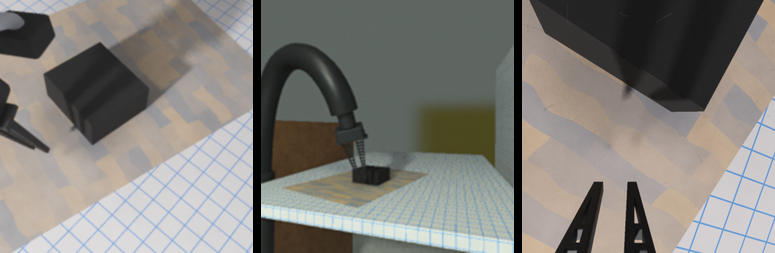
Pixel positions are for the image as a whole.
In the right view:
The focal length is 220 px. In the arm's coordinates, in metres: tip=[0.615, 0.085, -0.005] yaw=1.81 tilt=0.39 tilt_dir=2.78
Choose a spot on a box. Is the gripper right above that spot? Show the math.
Box: at (654, 42)
Where the gripper would land: (608, 171)
Gap right in the picture: about 0.017 m
Gap up in the picture: about 0.072 m
Picture right, in the arm's axes = (cos(yaw), sin(yaw)) = (cos(1.81), sin(1.81)) = (-0.237, 0.972)
Picture up, in the arm's axes = (-sin(yaw), cos(yaw)) = (-0.972, -0.237)
Move = gap right * picture right + gap up * picture up = 0.017 * (-0.237, 0.972) + 0.072 * (-0.972, -0.237) = (-0.074, -0.001) m
Target = tip + move = (0.615, 0.085) + (-0.074, -0.001) = (0.541, 0.084) m
Length of the move = sqrt((-0.074)^2 + (-0.001)^2) = 0.074 m
Lined up (within 0.02 m)? 0.074 >= 0.02, so no
